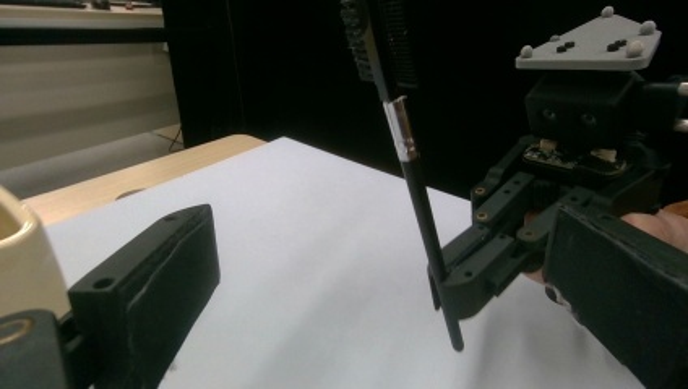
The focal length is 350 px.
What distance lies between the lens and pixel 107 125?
4.668ft

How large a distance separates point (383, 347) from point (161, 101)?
1.690 metres

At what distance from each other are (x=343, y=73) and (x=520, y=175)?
1027 mm

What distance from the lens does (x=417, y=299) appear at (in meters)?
0.305

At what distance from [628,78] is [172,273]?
19.2 cm

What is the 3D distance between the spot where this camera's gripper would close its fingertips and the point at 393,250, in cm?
25.7

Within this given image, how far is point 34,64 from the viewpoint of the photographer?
3.781ft

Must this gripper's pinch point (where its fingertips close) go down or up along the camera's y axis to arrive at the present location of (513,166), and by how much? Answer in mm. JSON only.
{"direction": "up", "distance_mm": 23}

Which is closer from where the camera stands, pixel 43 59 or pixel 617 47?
pixel 617 47

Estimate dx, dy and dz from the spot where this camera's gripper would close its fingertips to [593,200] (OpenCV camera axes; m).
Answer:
(0.102, -0.004, 0.045)

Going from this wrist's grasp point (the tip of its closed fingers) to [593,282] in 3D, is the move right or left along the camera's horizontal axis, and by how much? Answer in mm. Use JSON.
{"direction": "right", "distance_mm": 43}

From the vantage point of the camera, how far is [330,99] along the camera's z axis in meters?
1.206

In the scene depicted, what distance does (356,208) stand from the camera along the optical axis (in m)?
0.424

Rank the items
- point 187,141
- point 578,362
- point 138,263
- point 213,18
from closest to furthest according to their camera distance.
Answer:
point 138,263 < point 578,362 < point 213,18 < point 187,141

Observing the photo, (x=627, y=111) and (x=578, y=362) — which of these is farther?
(x=578, y=362)

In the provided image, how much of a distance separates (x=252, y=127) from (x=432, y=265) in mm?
1428

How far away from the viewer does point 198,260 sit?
0.081 m

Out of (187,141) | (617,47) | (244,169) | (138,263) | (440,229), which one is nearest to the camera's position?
(138,263)

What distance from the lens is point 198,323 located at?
25.5 cm

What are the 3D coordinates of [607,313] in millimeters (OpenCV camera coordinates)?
(54, 25, 71)

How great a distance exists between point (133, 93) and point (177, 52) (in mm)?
463

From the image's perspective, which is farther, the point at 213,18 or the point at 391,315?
the point at 213,18

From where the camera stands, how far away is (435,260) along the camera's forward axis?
0.445 ft

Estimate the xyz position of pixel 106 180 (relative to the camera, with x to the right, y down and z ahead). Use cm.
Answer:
(-30.1, -1.7, 44.4)

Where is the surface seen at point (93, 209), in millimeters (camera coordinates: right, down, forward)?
(-255, 16, 356)

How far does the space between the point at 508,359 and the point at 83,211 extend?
43.8 cm

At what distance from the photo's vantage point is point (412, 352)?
25.6cm
